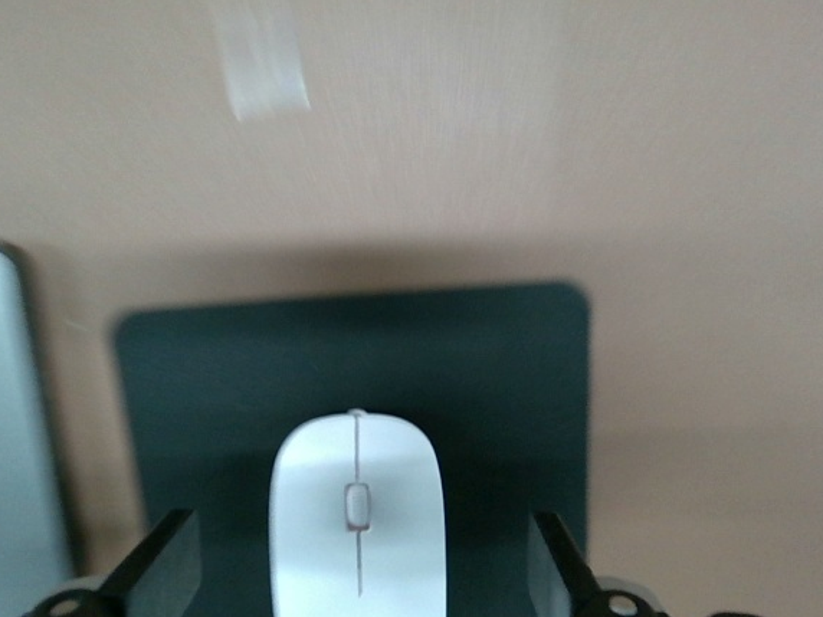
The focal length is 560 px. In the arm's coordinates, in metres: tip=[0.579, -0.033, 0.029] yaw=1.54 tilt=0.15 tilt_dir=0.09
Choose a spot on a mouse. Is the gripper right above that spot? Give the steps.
Mouse: pixel (356, 502)
Spot straight below the gripper: (367, 494)
Gap right in the picture ≈ -0.004 m
Gap up in the picture ≈ -0.002 m
Picture right, in the arm's axes = (cos(yaw), sin(yaw)) = (cos(1.54), sin(1.54)) = (0.031, 1.000)
Picture up, in the arm's axes = (-sin(yaw), cos(yaw)) = (-1.000, 0.031)
Move = gap right · picture right + gap up · picture up = -0.004 · (0.031, 1.000) + (-0.002) · (-1.000, 0.031) = (0.002, -0.004) m
New position = tip + move = (0.579, -0.033) + (0.002, -0.004) = (0.581, -0.037) m
Length of the move = √(0.002² + (-0.004)²) = 0.004 m
Lined up (within 0.02 m)? 0.004 < 0.02, so yes
